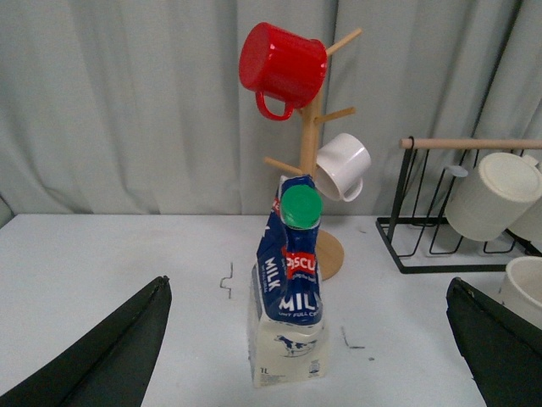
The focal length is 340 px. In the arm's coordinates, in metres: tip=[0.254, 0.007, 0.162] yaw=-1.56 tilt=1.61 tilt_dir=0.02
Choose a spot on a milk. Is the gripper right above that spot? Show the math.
Milk: pixel (288, 297)
Where the gripper would land: below the picture
Offset right in the picture ≈ 0.008 m
Offset up in the picture ≈ 0.117 m
Picture right, in the arm's axes = (cos(yaw), sin(yaw)) = (cos(-1.56), sin(-1.56)) = (0.011, -1.000)
Picture up, in the arm's axes = (-sin(yaw), cos(yaw)) = (1.000, 0.011)
Move = offset right × picture right + offset up × picture up = 0.008 × (0.011, -1.000) + 0.117 × (1.000, 0.011) = (0.117, -0.007) m
Target = tip + move = (0.254, 0.007) + (0.117, -0.007) = (0.371, 0.000) m
Distance to move = √(0.117² + (-0.007)²) = 0.117 m
Lined up (within 0.02 m)? 0.117 ≥ 0.02, so no
